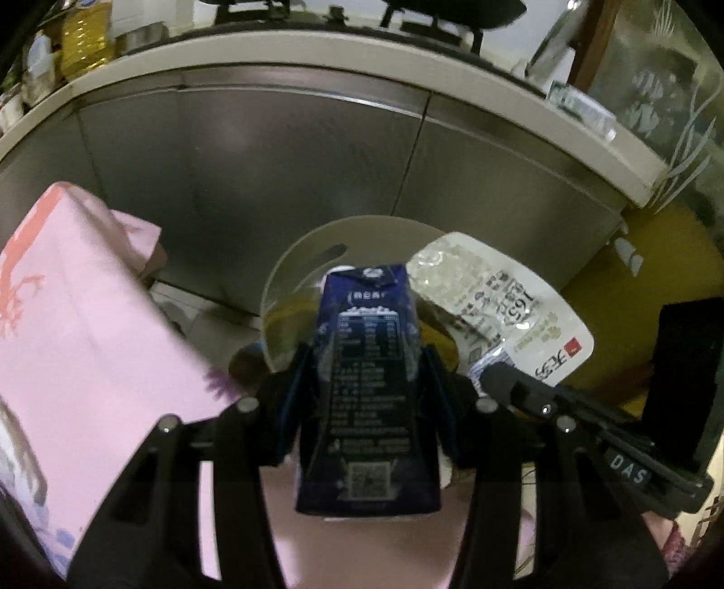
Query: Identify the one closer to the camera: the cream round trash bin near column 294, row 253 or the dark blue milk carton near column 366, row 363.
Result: the dark blue milk carton
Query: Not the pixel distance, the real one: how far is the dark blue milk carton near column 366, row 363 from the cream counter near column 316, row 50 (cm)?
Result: 30.8 cm
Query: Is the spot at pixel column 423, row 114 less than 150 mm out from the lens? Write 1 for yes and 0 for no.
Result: 0
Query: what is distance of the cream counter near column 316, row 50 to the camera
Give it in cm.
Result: 21.6 cm
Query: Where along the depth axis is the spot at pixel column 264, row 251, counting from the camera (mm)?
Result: 507 mm
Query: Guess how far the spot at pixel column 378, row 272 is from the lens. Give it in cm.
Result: 13.9 cm
